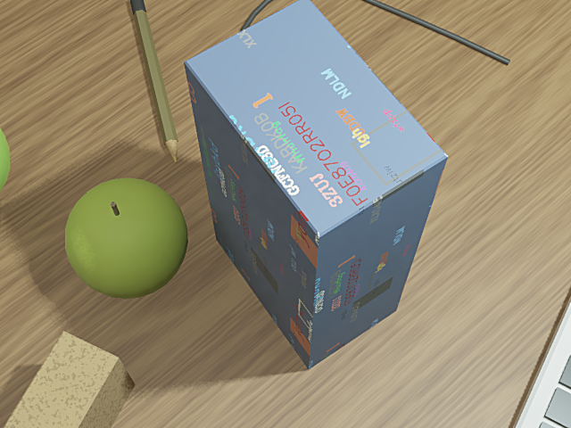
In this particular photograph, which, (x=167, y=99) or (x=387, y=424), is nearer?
(x=387, y=424)

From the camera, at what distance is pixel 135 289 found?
418 mm

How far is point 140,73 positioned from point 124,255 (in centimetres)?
15.1

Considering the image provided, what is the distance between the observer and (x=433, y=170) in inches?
11.99

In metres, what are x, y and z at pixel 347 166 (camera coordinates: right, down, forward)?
(0.022, -0.017, 0.300)

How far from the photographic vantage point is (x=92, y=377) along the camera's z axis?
1.256ft

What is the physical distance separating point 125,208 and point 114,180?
0.077 feet

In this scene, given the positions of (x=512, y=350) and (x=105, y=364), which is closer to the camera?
(x=105, y=364)

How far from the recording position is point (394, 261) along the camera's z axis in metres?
0.369

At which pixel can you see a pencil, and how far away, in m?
(155, 78), 0.504 m

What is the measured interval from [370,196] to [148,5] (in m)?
0.298

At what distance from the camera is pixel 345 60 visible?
0.320 meters

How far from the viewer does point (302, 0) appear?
0.332 meters

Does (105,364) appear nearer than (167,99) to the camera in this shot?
Yes

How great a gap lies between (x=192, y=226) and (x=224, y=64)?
0.166 m

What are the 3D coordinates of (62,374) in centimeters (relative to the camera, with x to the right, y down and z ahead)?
(-10.1, 7.2, 38.4)

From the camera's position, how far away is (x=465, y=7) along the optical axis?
53.7cm

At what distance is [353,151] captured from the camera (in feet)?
0.992
